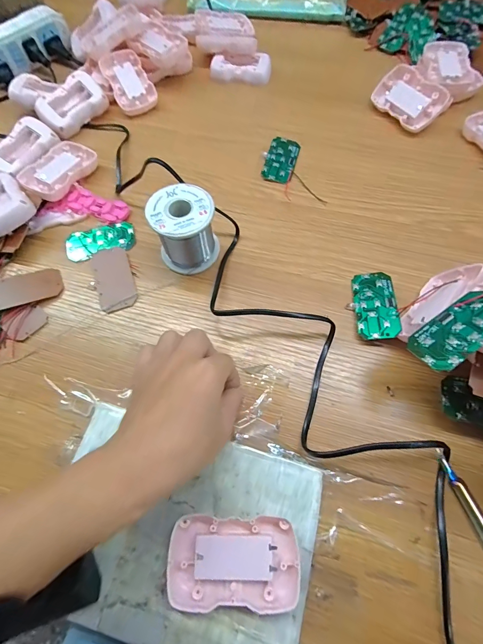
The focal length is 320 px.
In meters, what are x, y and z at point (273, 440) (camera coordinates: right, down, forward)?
(0.027, 0.100, 0.272)

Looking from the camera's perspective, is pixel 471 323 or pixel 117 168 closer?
pixel 471 323

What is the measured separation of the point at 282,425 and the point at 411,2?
2.112 feet

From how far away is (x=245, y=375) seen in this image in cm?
29.5

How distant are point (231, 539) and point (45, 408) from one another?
19.4 cm

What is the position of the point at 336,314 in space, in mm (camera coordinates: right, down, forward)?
(94, -8, 320)

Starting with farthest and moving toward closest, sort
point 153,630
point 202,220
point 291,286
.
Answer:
point 291,286 → point 202,220 → point 153,630

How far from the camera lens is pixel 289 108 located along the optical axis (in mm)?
448

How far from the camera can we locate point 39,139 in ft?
1.31

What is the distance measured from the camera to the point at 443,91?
0.40 metres

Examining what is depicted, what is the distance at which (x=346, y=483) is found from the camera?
257mm

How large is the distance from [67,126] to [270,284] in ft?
1.13

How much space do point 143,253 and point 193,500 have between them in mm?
248

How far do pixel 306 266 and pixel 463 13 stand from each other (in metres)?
0.47

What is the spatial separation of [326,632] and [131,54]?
0.66 metres

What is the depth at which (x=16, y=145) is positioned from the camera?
402 mm

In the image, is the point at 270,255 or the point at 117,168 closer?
the point at 270,255

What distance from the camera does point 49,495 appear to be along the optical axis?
0.18m

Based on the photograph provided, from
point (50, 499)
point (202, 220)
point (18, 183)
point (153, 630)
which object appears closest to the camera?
point (50, 499)

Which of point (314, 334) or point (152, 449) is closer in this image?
point (152, 449)

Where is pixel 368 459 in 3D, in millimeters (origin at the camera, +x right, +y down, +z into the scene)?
(103, 112, 265)

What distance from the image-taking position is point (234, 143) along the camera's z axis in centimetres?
41.7

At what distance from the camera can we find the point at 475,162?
0.39 meters
